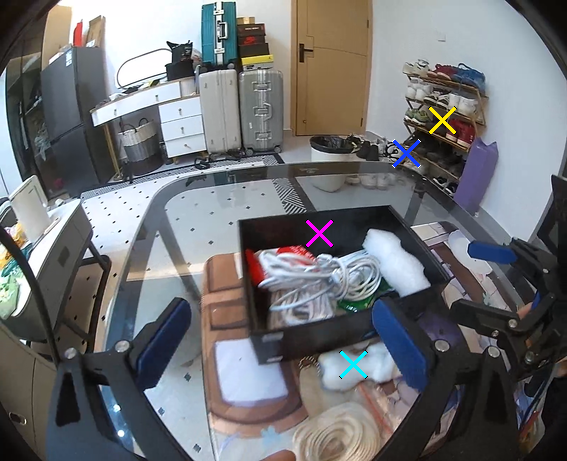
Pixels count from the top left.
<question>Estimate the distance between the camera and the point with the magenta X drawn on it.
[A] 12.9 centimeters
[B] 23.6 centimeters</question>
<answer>B</answer>
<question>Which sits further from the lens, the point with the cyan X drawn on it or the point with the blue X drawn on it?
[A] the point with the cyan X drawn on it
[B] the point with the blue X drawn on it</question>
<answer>B</answer>
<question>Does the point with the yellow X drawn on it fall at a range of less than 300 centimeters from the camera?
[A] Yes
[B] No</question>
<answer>A</answer>
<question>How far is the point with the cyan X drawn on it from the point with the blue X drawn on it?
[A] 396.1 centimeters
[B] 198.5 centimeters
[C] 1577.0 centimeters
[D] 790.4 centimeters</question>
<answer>B</answer>
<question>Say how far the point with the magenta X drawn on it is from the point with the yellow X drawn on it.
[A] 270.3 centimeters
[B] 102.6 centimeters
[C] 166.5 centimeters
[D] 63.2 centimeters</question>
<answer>C</answer>
